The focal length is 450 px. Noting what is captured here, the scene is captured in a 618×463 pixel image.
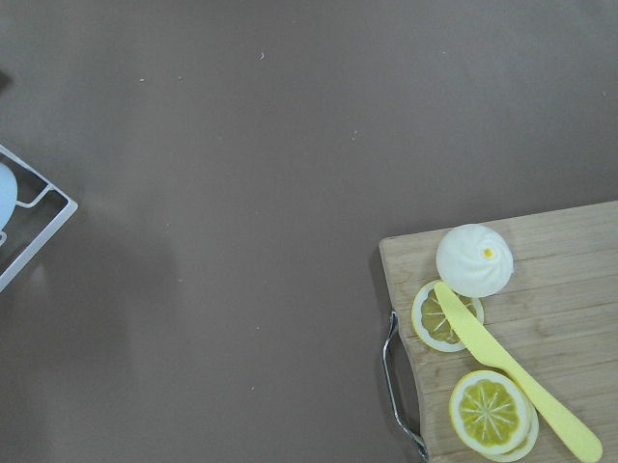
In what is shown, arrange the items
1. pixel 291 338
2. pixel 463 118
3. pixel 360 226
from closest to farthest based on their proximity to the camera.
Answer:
pixel 291 338
pixel 360 226
pixel 463 118

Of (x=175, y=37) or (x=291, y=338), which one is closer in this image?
(x=291, y=338)

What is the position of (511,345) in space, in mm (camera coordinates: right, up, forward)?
(161, -89, 357)

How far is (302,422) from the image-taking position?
35.6 centimetres

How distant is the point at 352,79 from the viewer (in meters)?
0.437

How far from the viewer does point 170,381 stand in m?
0.362

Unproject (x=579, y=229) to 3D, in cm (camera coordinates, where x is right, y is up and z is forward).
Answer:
(23.2, 0.4, 38.5)

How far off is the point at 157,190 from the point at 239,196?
0.242ft

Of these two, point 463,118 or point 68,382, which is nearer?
point 68,382

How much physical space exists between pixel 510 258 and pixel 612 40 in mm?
290

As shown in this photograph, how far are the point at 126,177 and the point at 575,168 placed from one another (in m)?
0.413

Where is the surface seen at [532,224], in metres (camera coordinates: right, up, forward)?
(0.191, 0.009, 0.385)

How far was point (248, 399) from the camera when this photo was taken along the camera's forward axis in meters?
0.360

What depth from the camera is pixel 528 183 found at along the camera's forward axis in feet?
1.358

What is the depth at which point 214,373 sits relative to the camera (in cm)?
36.4

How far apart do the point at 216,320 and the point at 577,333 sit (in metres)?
0.294

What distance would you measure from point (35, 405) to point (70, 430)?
36mm

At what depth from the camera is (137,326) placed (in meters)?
0.373

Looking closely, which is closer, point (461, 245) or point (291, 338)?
point (461, 245)

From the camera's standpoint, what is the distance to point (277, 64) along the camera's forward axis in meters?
0.440

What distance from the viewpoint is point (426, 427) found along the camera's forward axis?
13.53 inches

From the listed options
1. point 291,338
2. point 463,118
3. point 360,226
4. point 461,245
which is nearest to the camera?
point 461,245

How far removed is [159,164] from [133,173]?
0.024m
